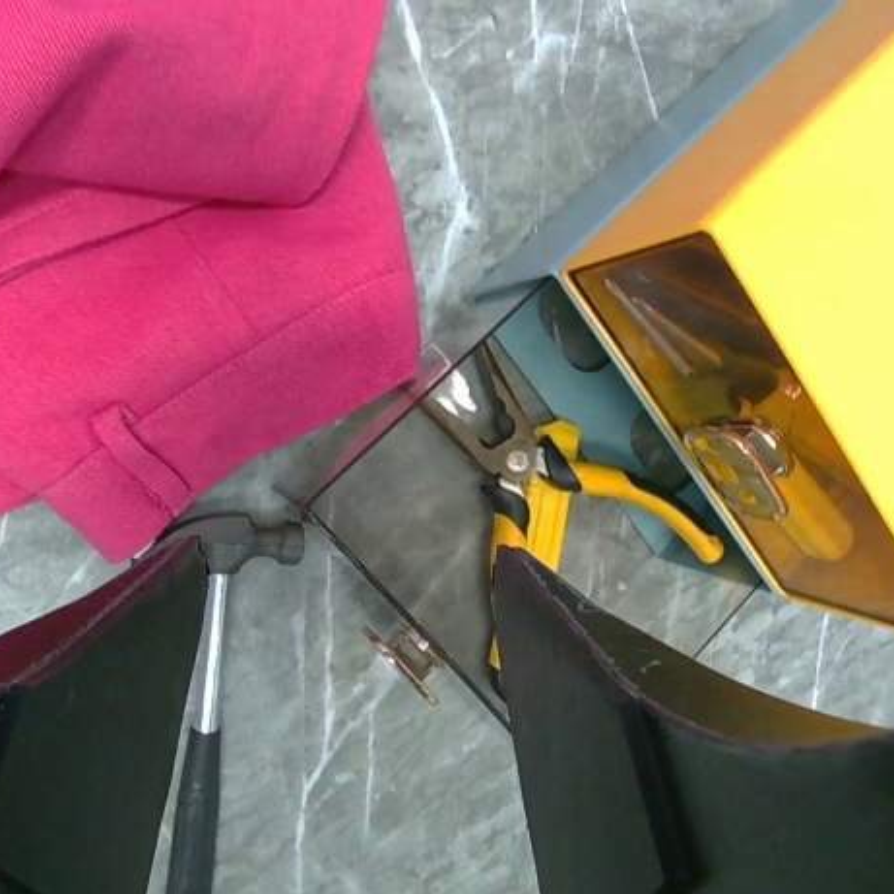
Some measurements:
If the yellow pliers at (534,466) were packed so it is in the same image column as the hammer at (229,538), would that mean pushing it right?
no

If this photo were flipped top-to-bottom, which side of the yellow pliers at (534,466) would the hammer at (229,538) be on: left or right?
left

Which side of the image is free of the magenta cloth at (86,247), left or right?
right

